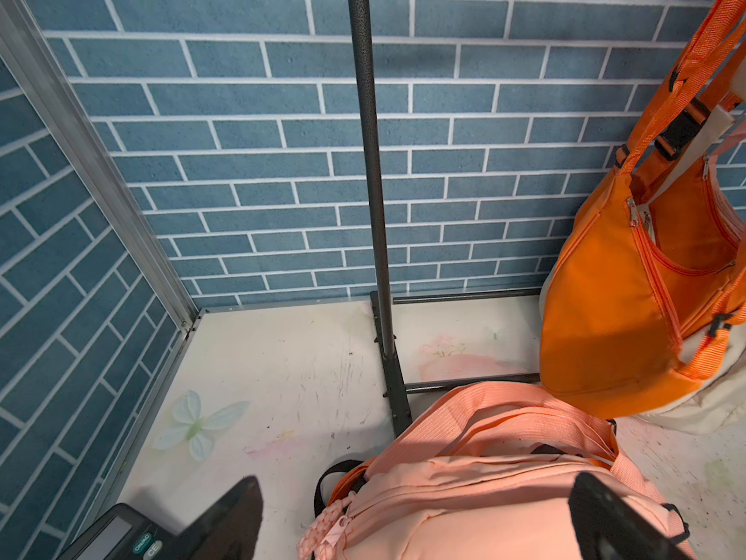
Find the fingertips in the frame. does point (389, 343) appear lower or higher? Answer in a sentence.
Point (389, 343) is higher in the frame.

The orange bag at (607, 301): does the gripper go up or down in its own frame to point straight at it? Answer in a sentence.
Shift down.

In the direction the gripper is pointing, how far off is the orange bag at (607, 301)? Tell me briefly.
295 millimetres from the fingertips.

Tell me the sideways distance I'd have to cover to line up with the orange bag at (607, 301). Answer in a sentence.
It comes to 246 millimetres to the right.

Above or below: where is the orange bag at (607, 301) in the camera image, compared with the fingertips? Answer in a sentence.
The orange bag at (607, 301) appears above the fingertips in the camera image.

